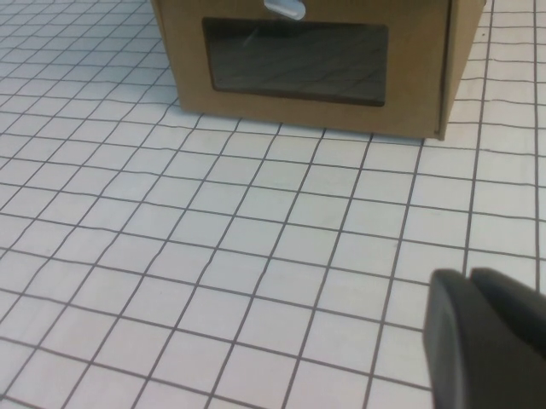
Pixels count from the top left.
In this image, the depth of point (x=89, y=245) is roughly 18 in.
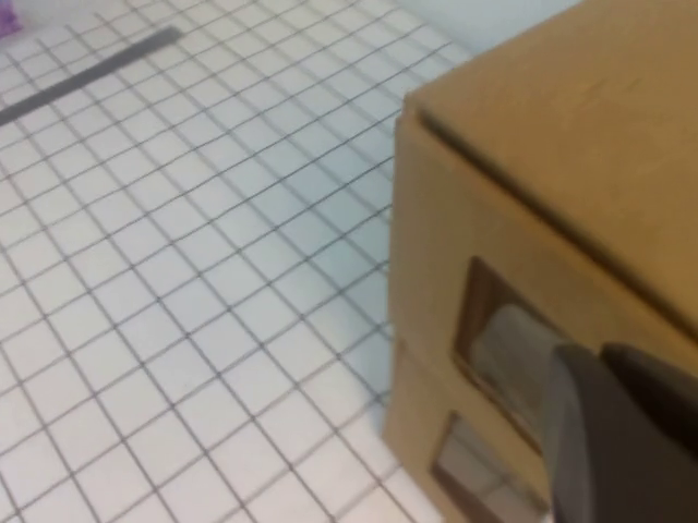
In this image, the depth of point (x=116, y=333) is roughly 21 in.
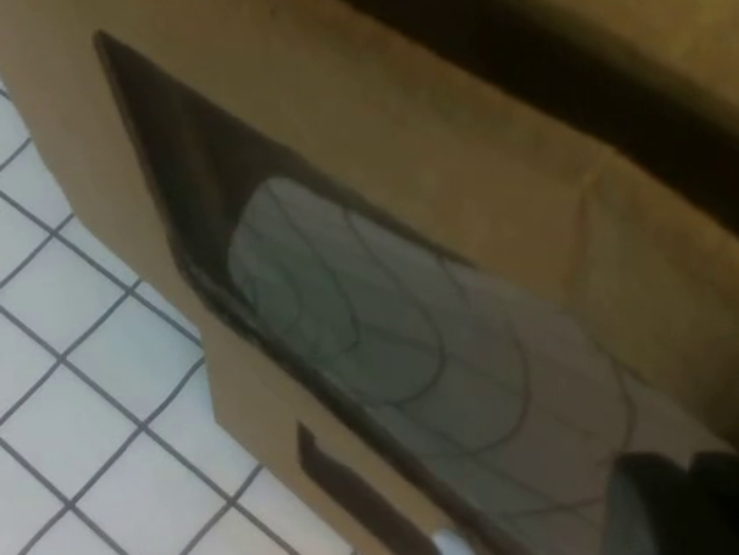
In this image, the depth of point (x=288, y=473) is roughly 15 in.
